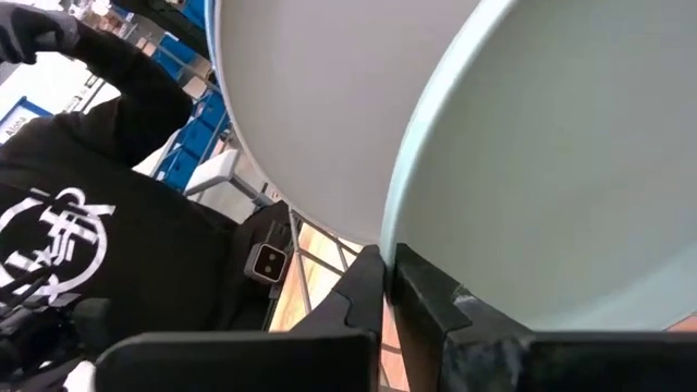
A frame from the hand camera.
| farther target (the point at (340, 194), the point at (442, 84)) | point at (340, 194) |
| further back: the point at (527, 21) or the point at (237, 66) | point at (237, 66) |
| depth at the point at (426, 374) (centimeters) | 7 |
